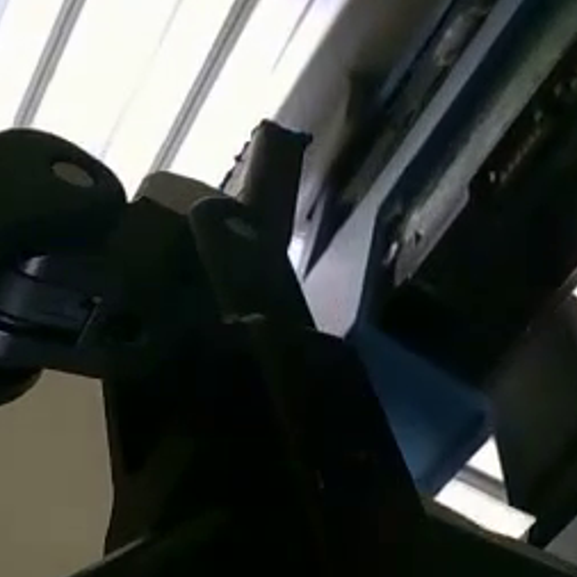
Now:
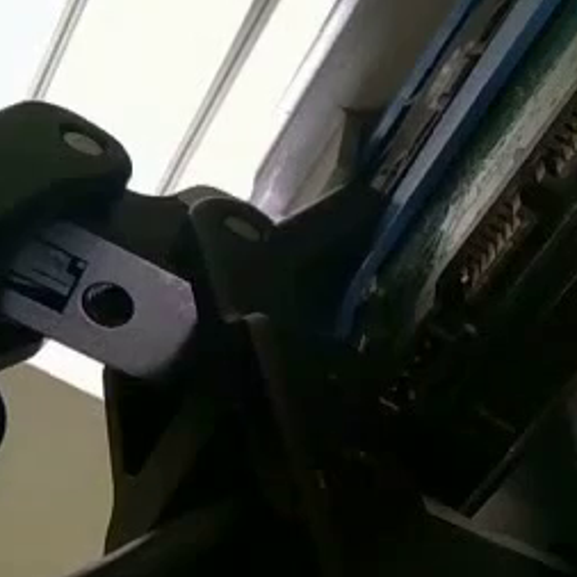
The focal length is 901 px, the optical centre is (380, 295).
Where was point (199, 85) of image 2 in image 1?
[206, 58]
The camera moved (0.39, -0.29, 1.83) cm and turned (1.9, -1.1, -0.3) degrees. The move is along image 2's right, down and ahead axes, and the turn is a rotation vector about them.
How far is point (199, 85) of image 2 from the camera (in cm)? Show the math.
Match in image 1: (206, 58)
Lens distortion: small
Without the rotation = (206, 58) rotated by (-1.9, 1.1, 0.3) degrees = (226, 90)
Disparity in x = 226 - 199 = 27 px
Pixels from centre = 226 - 380 = -154 px
Depth = (focal length * move right - pixels from centre * move ahead) / disparity = (901 * 0.39 - (-154) * 1.83) / 27 = (351.39 - (-281.82)) / 27 = 633.21 / 27 = 23.5 cm
